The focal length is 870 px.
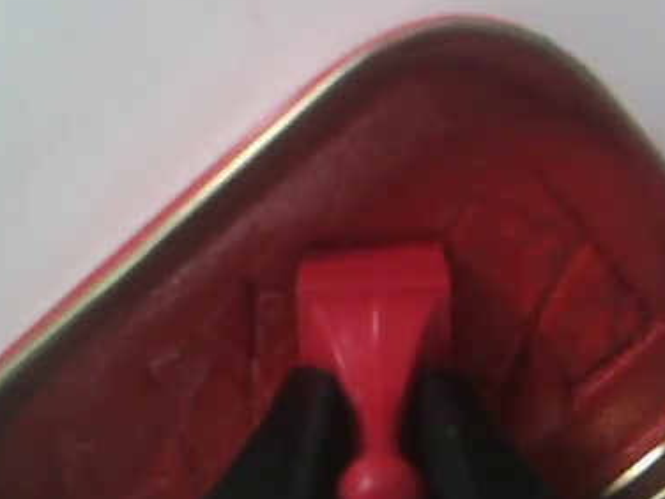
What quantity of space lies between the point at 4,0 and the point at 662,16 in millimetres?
87

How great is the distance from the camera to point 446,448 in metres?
0.09

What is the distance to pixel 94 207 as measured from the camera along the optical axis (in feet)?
0.40

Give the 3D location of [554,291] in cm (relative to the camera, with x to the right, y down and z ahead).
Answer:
(3.2, 0.6, 12.5)

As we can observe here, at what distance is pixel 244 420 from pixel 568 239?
0.177ft

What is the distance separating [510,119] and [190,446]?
6.6 cm

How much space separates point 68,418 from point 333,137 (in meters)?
0.06

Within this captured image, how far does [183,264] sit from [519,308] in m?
0.05

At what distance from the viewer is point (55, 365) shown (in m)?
0.13

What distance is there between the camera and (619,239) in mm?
123

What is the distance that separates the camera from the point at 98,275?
12.3 cm

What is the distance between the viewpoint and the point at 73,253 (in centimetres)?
12.3

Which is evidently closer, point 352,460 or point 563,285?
point 352,460

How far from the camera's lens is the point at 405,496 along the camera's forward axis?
9.6cm

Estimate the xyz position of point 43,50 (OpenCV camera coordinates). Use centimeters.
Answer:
(-3.8, -2.6, 11.6)

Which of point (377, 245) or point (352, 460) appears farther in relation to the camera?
point (377, 245)

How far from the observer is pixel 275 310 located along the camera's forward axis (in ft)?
0.41

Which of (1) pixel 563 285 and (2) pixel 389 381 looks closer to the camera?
(2) pixel 389 381

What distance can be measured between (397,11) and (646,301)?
55 mm

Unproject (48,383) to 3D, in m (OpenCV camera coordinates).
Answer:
(-0.040, 0.019, 0.127)

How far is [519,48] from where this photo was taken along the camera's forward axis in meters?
0.12
